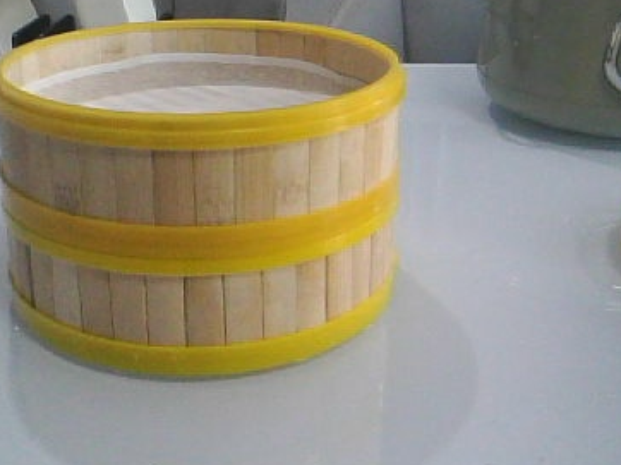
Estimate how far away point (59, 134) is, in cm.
37.3
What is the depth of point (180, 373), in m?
0.399
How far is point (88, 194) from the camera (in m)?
0.378
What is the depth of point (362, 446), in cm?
36.1
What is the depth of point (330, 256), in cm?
40.2
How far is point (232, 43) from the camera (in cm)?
55.6
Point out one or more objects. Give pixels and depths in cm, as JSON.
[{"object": "grey-green electric cooking pot", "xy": [585, 57], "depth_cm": 65.9}]
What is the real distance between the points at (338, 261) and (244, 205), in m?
0.062
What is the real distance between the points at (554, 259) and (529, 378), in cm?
13.4
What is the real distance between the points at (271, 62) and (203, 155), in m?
0.207
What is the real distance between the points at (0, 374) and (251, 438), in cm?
13.1
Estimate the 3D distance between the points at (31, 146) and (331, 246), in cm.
14.7
